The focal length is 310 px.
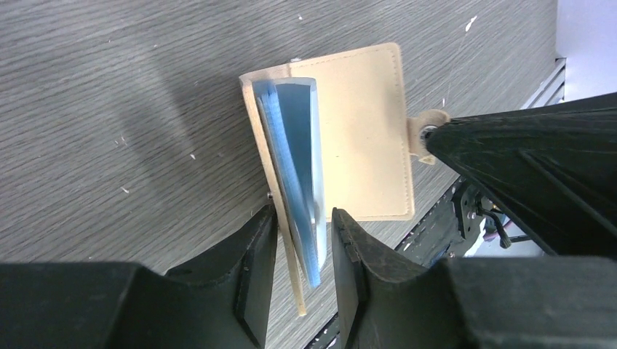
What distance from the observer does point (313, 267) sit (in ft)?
0.47

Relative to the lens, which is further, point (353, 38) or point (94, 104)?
point (353, 38)

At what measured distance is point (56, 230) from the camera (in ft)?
0.43

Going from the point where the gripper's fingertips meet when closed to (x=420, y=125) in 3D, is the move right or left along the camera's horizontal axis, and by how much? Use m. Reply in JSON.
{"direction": "right", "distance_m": 0.056}

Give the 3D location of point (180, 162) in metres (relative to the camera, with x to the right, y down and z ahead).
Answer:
(-0.065, -0.006, 0.158)

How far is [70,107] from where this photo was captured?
0.13m

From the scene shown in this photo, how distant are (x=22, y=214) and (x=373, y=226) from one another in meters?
0.23

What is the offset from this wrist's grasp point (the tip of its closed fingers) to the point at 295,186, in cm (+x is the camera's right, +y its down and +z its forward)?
(-0.2, -1.4, -2.1)

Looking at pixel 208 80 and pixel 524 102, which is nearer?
pixel 208 80

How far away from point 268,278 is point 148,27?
0.12 meters

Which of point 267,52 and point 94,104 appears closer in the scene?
point 94,104

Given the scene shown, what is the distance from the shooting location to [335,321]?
0.26 metres

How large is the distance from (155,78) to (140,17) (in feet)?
0.09

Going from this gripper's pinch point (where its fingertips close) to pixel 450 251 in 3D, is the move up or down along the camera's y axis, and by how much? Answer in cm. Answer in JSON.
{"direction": "down", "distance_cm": 7.2}

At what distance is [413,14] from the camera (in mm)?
258

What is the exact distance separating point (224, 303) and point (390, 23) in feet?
0.81

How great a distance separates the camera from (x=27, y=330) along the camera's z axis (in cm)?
2.9

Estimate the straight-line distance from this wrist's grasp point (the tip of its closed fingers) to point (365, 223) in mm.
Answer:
126

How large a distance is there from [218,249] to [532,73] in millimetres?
542

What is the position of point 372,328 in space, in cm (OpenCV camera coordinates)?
(1.2, 2.9, 6.0)

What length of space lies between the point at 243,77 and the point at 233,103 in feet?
0.05

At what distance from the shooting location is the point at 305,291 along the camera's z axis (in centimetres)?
23.1

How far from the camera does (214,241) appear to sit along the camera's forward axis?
0.581 feet

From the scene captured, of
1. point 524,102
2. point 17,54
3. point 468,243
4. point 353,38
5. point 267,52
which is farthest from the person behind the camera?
point 524,102

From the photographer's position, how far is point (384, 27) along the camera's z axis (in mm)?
238

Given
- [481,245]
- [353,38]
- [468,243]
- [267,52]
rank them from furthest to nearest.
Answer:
[481,245] > [468,243] > [353,38] > [267,52]

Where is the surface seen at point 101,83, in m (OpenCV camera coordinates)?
(-0.087, -0.039, 0.131)
